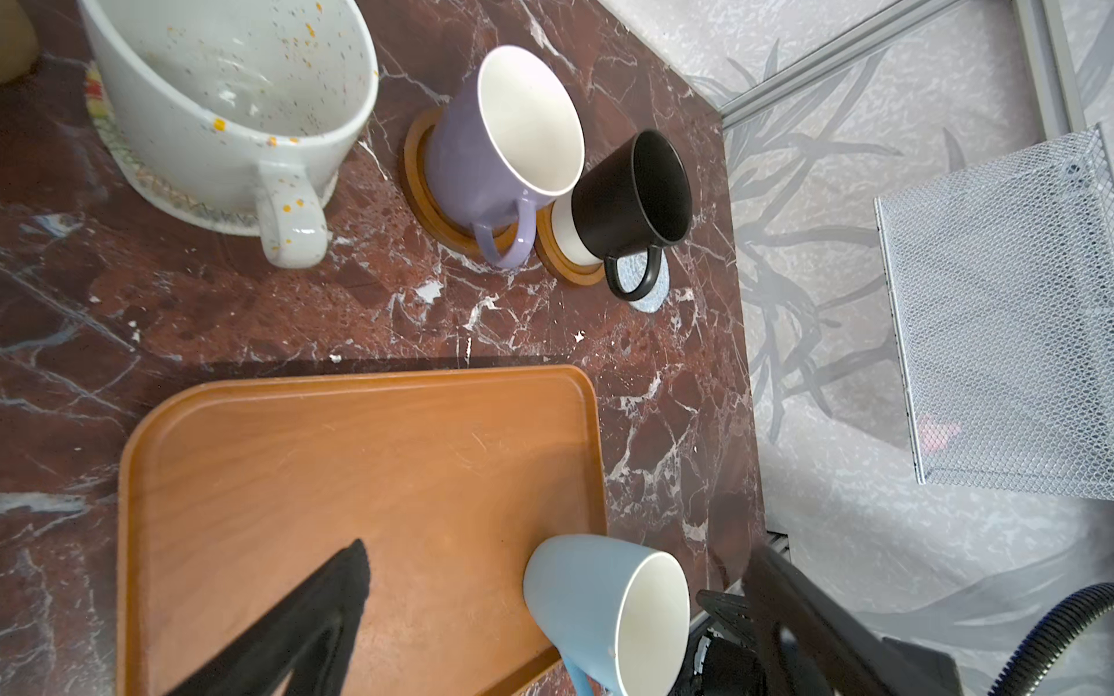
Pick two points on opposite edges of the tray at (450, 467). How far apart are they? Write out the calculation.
Actual size ≈ 31.8 cm
Edges: (119, 530), (606, 530)
Size in the image = 606 − 119 = 487 px
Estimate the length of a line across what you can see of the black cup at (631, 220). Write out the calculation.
Actual size ≈ 10.5 cm
Edges: (586, 248), (688, 186)
Size in the image = √((688 − 586)² + (248 − 186)²) = 119 px
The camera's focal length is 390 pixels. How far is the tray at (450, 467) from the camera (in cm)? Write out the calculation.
Depth = focal length × actual size / size in the image = 390 × 31.8 / 487 = 25.5 cm
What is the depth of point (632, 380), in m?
0.442
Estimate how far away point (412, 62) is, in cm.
30.1
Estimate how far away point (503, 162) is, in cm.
22.8
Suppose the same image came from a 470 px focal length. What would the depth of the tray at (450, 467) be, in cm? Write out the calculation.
Depth = focal length × actual size / size in the image = 470 × 31.8 / 487 = 30.7 cm
